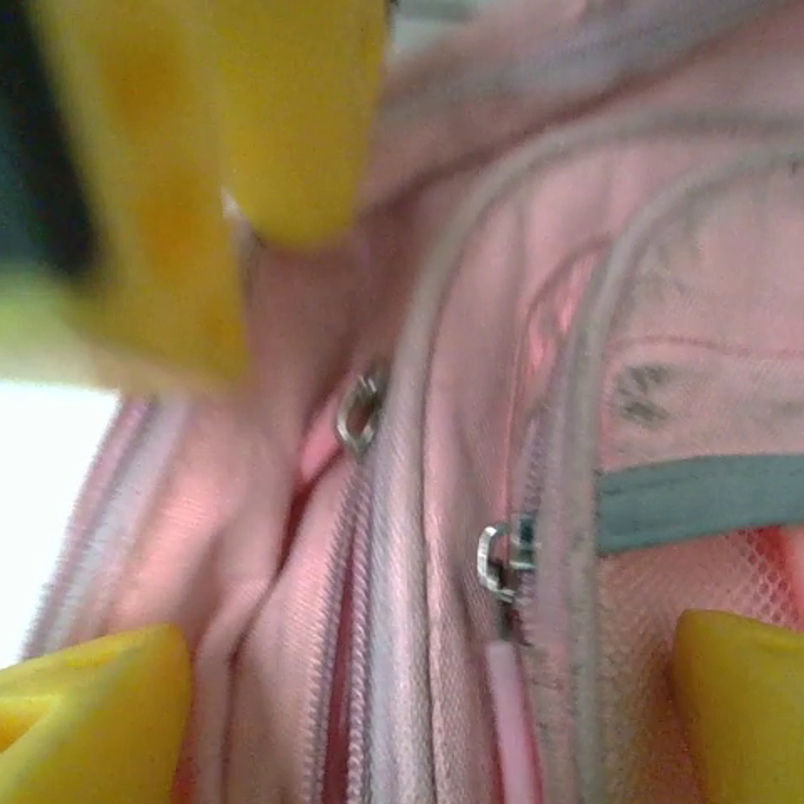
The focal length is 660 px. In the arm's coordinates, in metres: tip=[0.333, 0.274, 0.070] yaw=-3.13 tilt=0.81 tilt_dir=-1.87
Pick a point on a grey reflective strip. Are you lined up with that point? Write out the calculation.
Grey reflective strip: at (762, 499)
Spot straight below the gripper: (424, 653)
Offset right in the image: about 0.051 m
Offset up in the image: about 0.020 m
Image right, in the arm's axes = (cos(yaw), sin(yaw)) = (cos(-3.13), sin(-3.13)) = (-1.000, -0.012)
Image up, in the arm's axes = (-sin(yaw), cos(yaw)) = (0.012, -1.000)
Move = offset right * image right + offset up * image up = 0.051 * (-1.000, -0.012) + 0.020 * (0.012, -1.000) = (-0.051, -0.021) m
Goal = tip + move = (0.333, 0.274) + (-0.051, -0.021) = (0.282, 0.253) m
Length of the move = sqrt((-0.051)^2 + (-0.021)^2) = 0.055 m
Lined up (within 0.02 m)? 0.055 >= 0.02, so no
